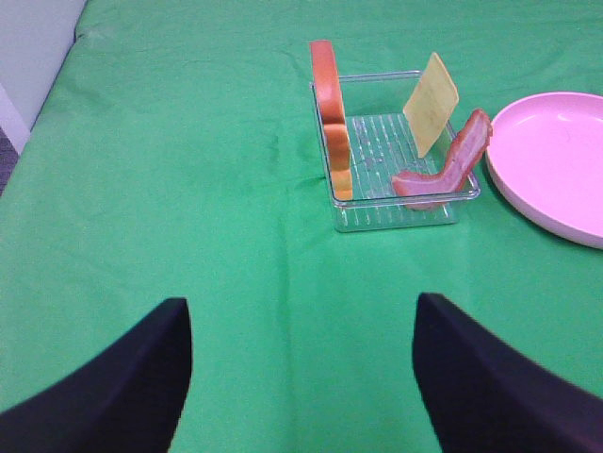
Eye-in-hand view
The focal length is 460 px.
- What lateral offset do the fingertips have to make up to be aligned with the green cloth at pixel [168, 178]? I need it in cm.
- 13.4 centimetres to the left
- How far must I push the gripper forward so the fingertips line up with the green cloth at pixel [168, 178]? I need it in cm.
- 37.3 centimetres
